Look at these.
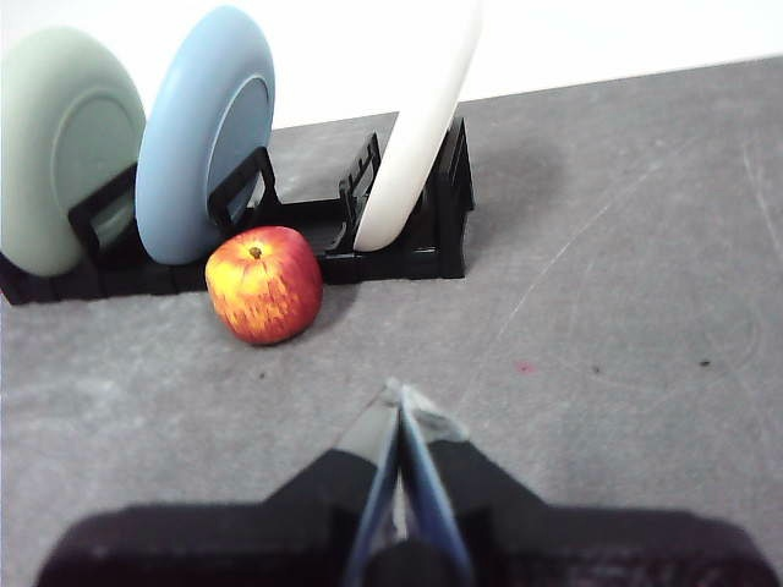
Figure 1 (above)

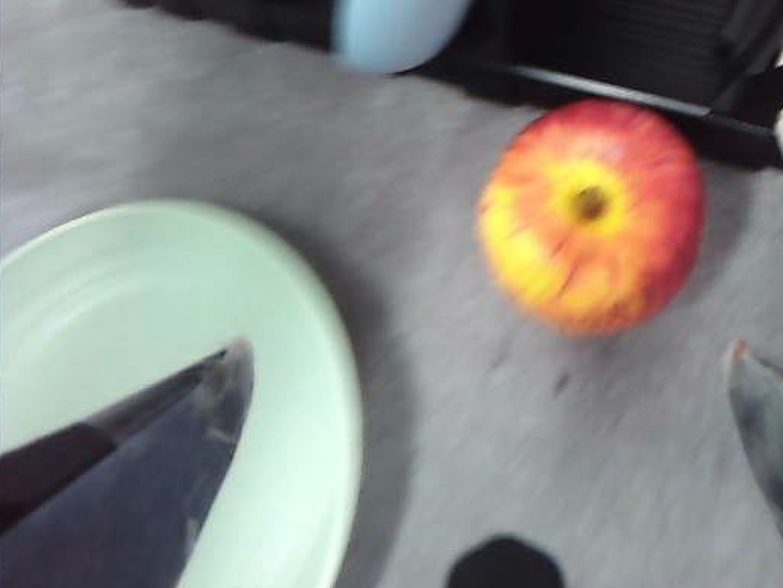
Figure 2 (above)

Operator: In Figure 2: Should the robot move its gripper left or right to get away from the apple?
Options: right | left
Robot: left
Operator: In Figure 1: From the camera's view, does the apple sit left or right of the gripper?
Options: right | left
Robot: left
